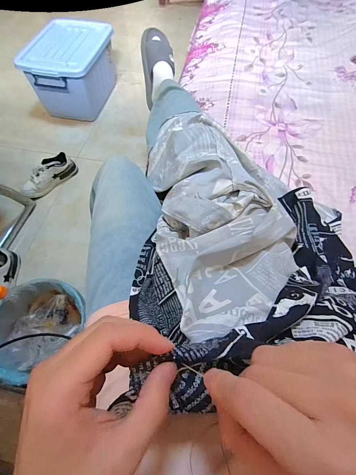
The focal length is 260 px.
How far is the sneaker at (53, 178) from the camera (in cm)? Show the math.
Opposite edges: (22, 193), (71, 159)
Physical span across the line of sight ≈ 27.2 cm
Apparent span = √((71 - 22)² + (193 - 159)²) = 60 px
Distance from the camera = focal length × physical span / apparent span = 260 × 27.2 / 60 = 117.9 cm
